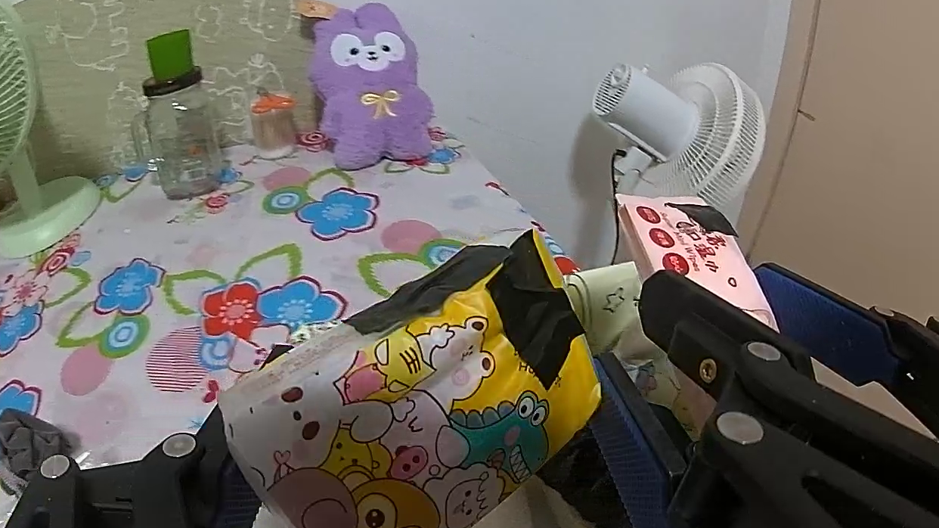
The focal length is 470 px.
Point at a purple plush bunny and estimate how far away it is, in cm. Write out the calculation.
Pixel: (362, 66)
Edges: (319, 95), (416, 76)
Apparent span = √((416 − 319)² + (95 − 76)²) = 99 px
Real span ≈ 12.1 cm
Depth = focal length × real span ÷ apparent span = 470 × 12.1 ÷ 99 = 57.4 cm
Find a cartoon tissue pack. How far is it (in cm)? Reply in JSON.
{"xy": [383, 435], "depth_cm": 7.6}
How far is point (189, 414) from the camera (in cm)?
25.8
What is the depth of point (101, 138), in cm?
53.1
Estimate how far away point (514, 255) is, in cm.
9.4
